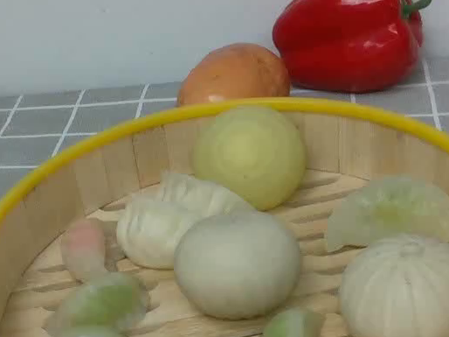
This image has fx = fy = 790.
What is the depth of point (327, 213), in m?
0.390
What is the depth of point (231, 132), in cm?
39.4
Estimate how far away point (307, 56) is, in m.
0.501
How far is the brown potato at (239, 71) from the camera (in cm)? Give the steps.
Physical span: about 5.9 cm
Edges: (186, 77), (285, 67)
Apparent span = sqrt((285 - 186)^2 + (77 - 67)^2) = 100 px
Distance from the camera = focal length * physical span / apparent span = 790 * 5.9 / 100 = 46.6 cm
